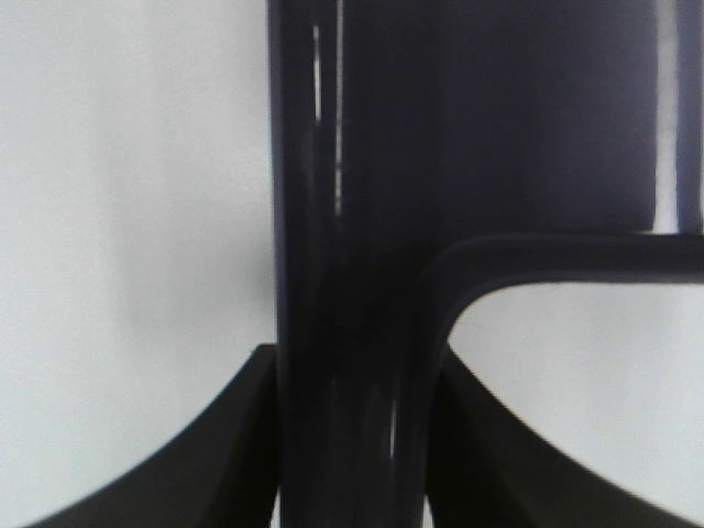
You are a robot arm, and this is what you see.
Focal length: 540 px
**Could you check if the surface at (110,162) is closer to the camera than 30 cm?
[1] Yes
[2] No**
[1] Yes

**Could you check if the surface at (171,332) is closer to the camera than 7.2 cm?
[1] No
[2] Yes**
[1] No

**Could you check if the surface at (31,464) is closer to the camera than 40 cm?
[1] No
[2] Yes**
[2] Yes

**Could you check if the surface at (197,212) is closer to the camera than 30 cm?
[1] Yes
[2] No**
[1] Yes

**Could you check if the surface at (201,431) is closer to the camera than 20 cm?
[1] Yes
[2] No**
[1] Yes

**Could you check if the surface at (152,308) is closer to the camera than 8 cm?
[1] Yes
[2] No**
[2] No

